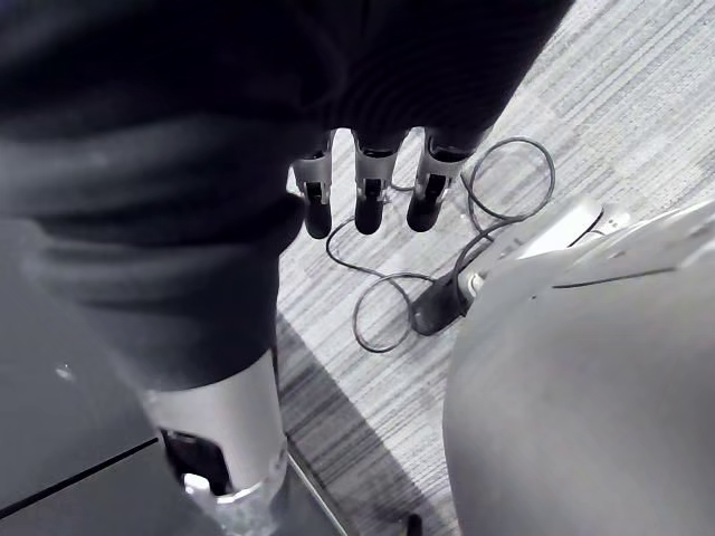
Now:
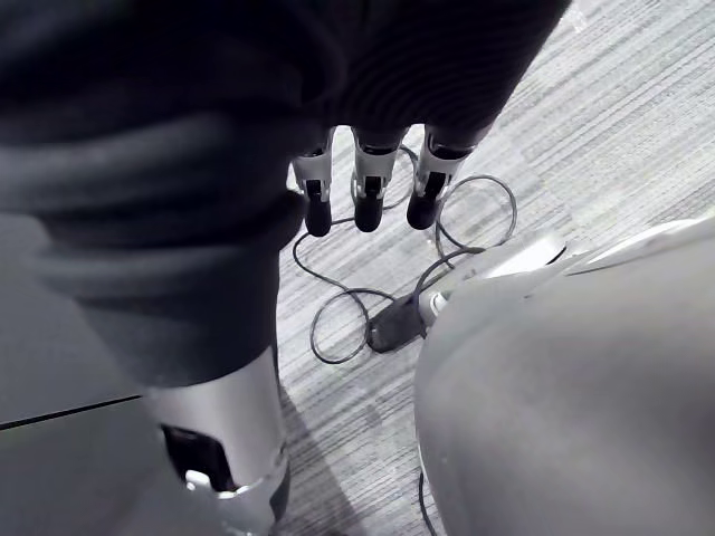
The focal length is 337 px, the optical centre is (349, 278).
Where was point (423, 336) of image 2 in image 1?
[465, 317]
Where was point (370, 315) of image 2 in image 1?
[411, 299]
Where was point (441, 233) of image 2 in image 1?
[475, 206]
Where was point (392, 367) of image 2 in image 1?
[441, 349]
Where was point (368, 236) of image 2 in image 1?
[398, 219]
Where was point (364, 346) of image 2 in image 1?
[410, 331]
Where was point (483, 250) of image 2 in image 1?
[522, 219]
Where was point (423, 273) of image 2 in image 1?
[462, 248]
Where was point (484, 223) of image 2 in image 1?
[520, 189]
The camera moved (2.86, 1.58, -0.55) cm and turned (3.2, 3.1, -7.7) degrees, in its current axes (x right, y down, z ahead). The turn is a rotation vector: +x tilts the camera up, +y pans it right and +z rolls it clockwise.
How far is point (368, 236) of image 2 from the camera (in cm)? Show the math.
Match in image 1: (398, 219)
Lens distortion: small
With the camera's turn undone = (398, 219) rotated by (-3.2, -3.1, 7.7) degrees = (385, 244)
Shift in x = 385 - 368 = 17 px
Pixels from centre = 385 - 349 = 36 px
Depth = (focal length * move right - pixels from centre * move ahead) / shift = (337 * 2.86 - 36 * (-0.55)) / 17 = (963.82 - (-19.8)) / 17 = 983.62 / 17 = 57.9 cm
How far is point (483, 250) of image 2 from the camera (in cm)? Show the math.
Match in image 1: (522, 219)
Lens distortion: small
With the camera's turn undone = (522, 219) rotated by (-3.2, -3.1, 7.7) degrees = (503, 261)
Shift in x = 503 - 483 = 20 px
Pixels from centre = 503 - 349 = 154 px
Depth = (focal length * move right - pixels from centre * move ahead) / shift = (337 * 2.86 - 154 * (-0.55)) / 20 = (963.82 - (-84.7)) / 20 = 1048.52 / 20 = 52.4 cm
